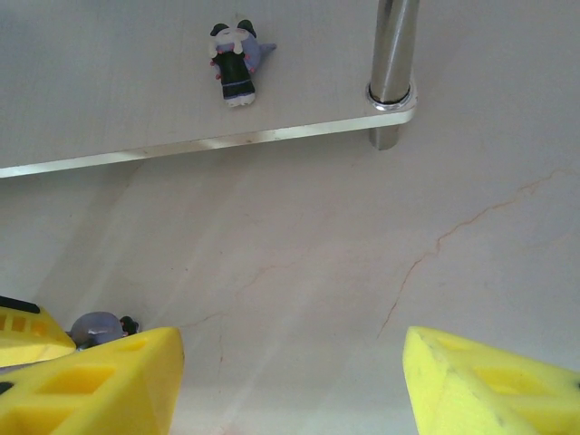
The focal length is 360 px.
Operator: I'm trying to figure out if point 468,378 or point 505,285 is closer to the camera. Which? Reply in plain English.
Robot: Point 468,378 is closer.
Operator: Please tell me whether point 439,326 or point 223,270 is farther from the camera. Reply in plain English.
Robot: That would be point 223,270.
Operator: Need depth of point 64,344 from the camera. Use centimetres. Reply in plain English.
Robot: Depth: 23.7 cm.
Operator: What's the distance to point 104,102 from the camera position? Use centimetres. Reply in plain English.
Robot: Looks like 29.5 cm.
